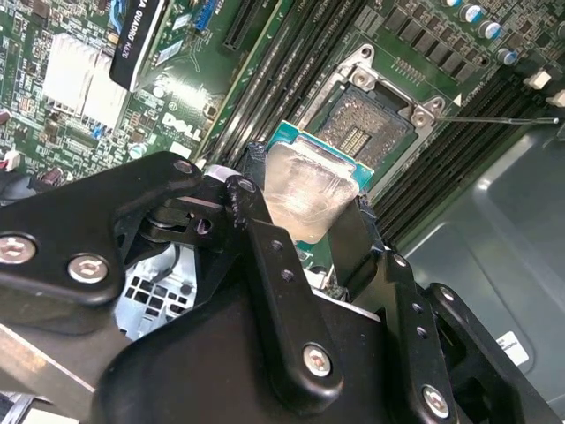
<question>Depth to pixel (38,238), please. Answer in cm. A rough figure will do.</question>
<answer>6</answer>
<question>Please give distance of pixel (186,230) from pixel (38,238). Answer in cm. A rough figure will do.</question>
<answer>5</answer>
<question>Looking at this photo, what's the depth of pixel (554,284) (cm)? A rough figure will do.</question>
<answer>17</answer>
<question>the camera and pixel (215,275) more than 14 centimeters apart?</question>
<answer>nope</answer>
<question>Guess how far pixel (520,407) is from the lens. Answer in cm. A rough figure will do.</question>
<answer>8</answer>
